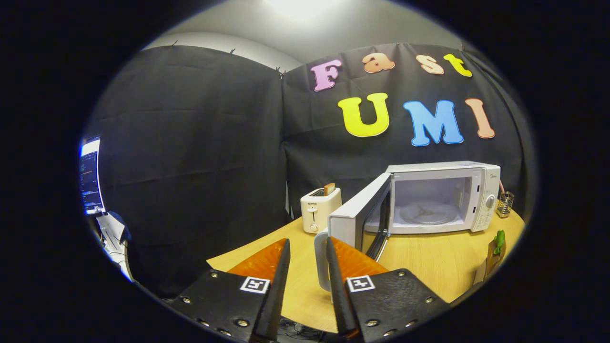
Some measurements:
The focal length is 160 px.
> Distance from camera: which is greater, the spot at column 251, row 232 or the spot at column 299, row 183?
the spot at column 299, row 183
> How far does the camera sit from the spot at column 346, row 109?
0.866 meters
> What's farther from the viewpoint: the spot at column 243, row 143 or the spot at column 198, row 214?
the spot at column 243, row 143
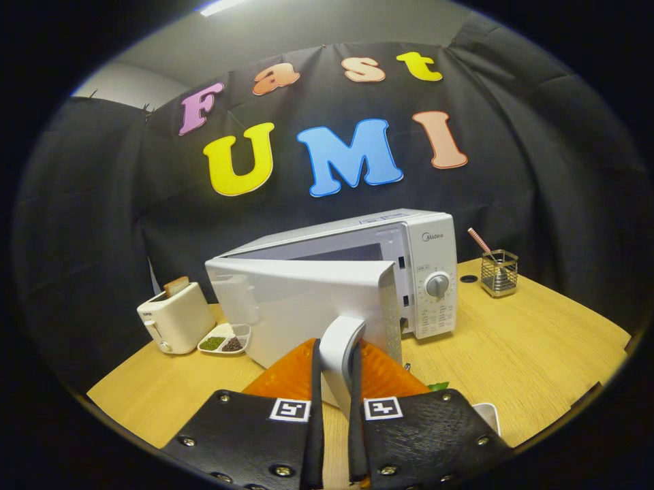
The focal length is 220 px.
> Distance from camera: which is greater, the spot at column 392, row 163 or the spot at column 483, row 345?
the spot at column 392, row 163
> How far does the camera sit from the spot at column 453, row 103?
0.616 meters
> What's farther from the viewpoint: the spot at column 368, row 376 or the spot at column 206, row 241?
the spot at column 206, row 241
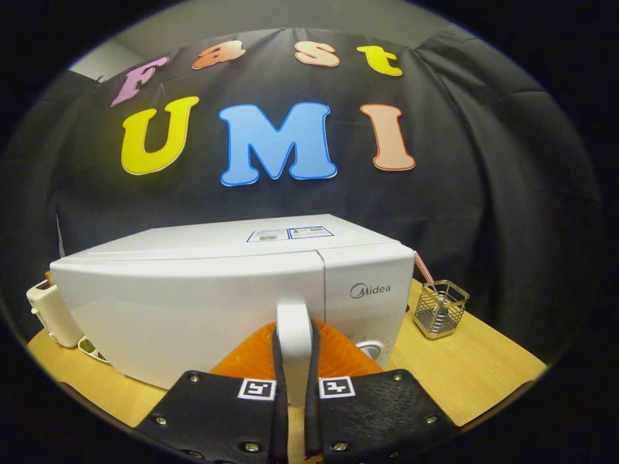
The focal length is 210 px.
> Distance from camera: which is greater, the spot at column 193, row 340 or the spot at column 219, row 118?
the spot at column 219, row 118
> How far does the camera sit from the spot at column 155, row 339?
0.125 meters
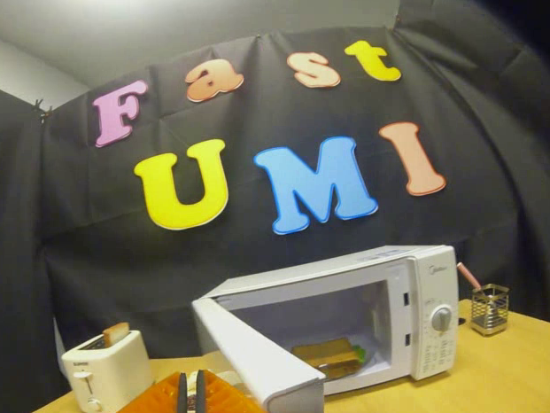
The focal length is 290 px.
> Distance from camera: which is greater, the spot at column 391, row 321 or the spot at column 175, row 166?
the spot at column 175, row 166
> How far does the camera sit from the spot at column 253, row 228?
0.850 meters
